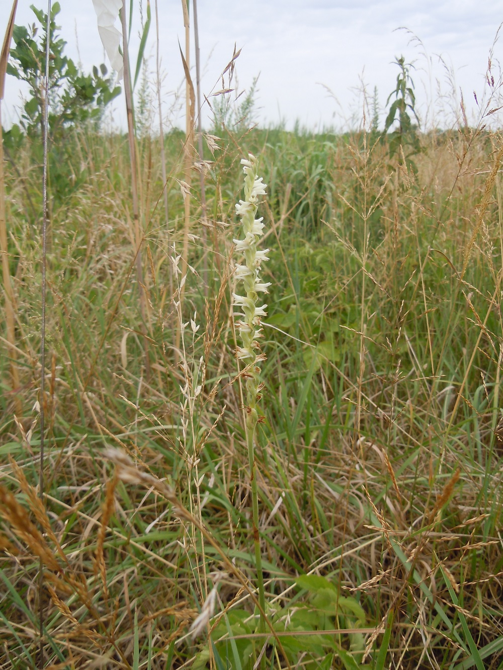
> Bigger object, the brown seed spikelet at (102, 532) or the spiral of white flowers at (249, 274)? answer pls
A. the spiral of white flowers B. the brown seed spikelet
A
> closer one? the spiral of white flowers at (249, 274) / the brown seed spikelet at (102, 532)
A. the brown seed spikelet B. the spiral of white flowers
A
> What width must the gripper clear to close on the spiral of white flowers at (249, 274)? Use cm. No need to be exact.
2 cm
